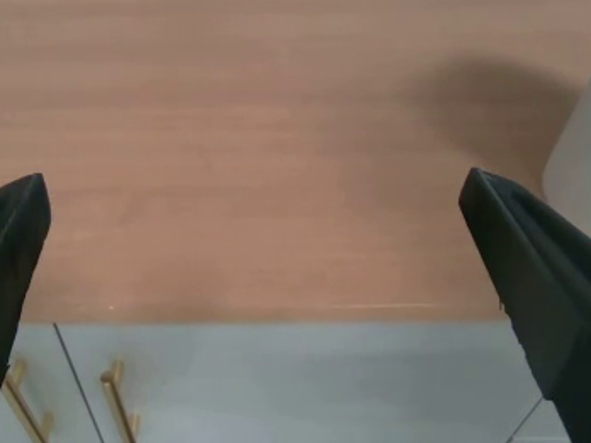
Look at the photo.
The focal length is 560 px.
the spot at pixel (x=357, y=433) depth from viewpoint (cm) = 55
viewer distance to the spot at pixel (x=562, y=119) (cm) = 53
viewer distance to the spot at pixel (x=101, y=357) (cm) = 37
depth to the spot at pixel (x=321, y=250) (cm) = 39
